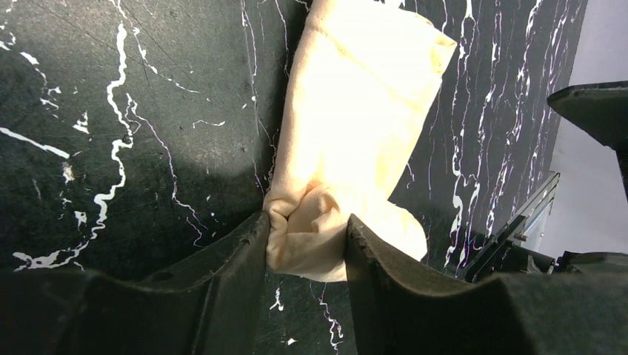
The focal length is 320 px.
The sideways correction needed to align the end effector with the tan cloth at (373, 55) is 3.3 cm right.
The forward offset of the tan cloth at (373, 55) from the gripper's fingertips along the tool axis is 5.9 cm.
